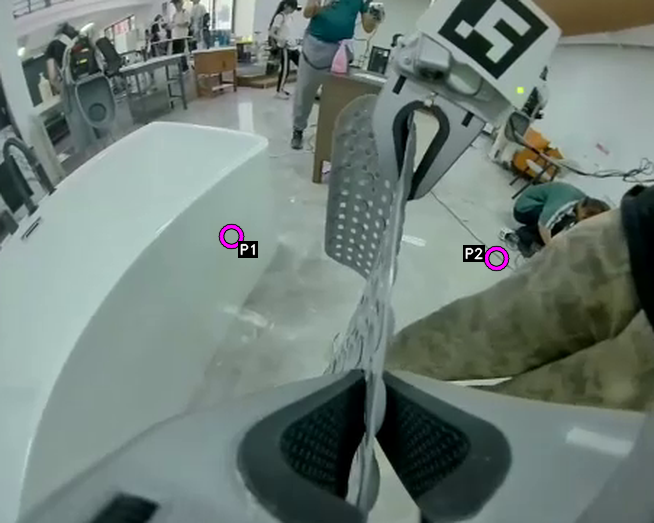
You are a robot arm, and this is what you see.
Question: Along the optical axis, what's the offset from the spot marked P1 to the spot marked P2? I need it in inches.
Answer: 20 inches

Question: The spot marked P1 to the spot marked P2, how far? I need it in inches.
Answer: 63 inches

